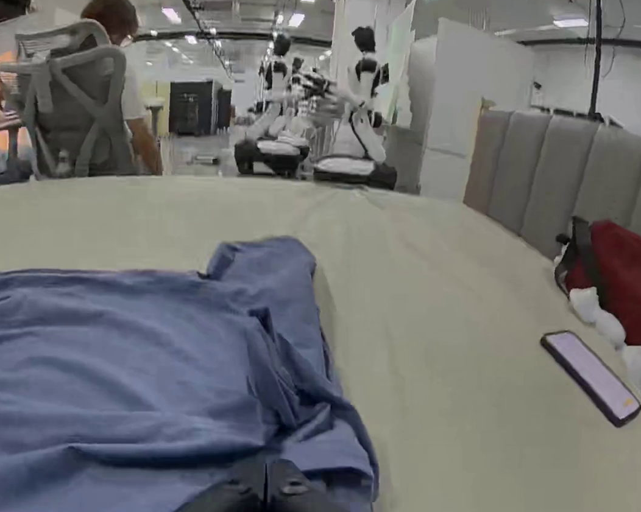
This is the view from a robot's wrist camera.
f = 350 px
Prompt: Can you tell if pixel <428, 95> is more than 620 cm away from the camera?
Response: No.

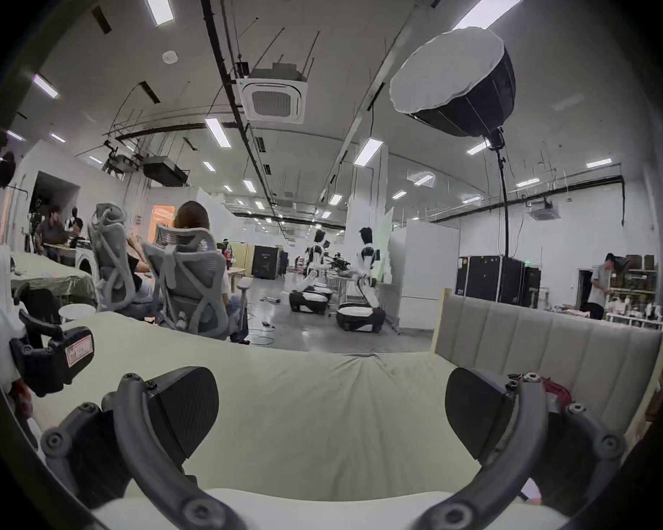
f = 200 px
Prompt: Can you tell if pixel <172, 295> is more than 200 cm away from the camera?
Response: No.

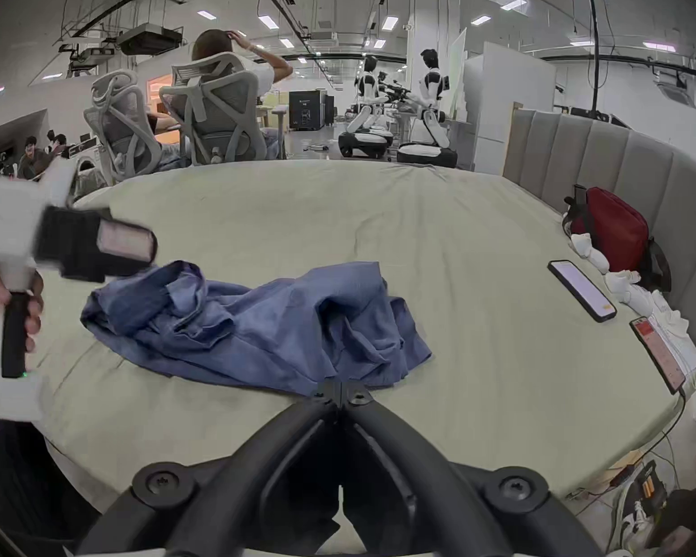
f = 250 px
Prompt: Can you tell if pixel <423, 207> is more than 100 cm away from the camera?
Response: No.

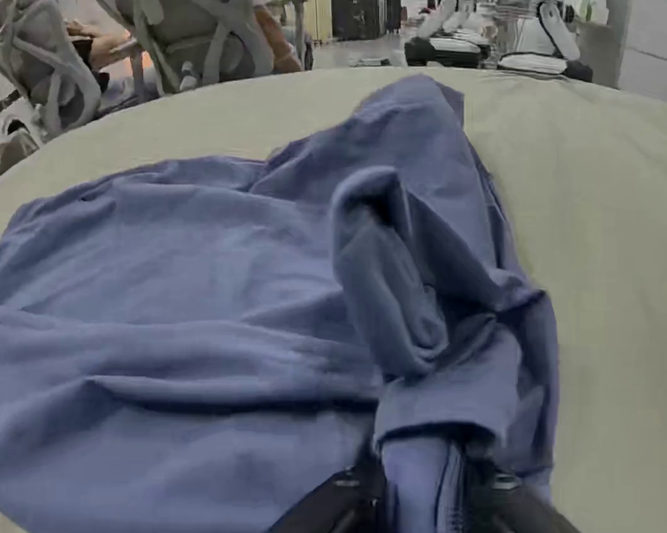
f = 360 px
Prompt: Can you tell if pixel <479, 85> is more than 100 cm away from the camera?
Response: No.

